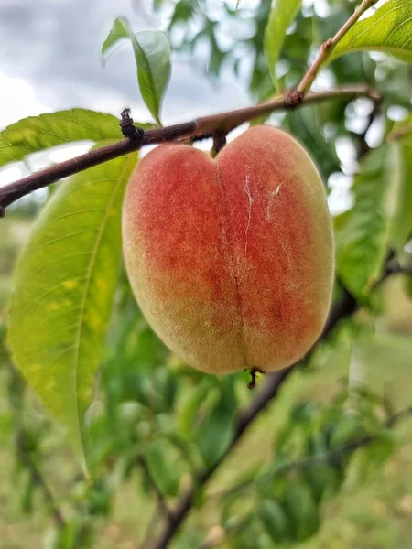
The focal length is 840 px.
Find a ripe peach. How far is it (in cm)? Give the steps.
Pixel: (231, 251)
Edges: (209, 156), (253, 366)
Size in pixels = sqrt((253 - 209)**2 + (366 - 156)**2) = 215 px
Real size ~ 5.5 cm
Distance from the camera = focal length * real size / size in pixels = 840 * 5.5 / 215 = 21.5 cm
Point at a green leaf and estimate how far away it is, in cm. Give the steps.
Pixel: (70, 290)
Edges: (75, 449), (92, 169)
Size in pixels = sqrt((92 - 75)**2 + (449 - 169)**2) = 281 px
Real size ~ 8.3 cm
Distance from the camera = focal length * real size / size in pixels = 840 * 8.3 / 281 = 24.8 cm
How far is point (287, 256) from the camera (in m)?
0.212
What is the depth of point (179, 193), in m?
0.216
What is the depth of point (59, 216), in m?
0.244
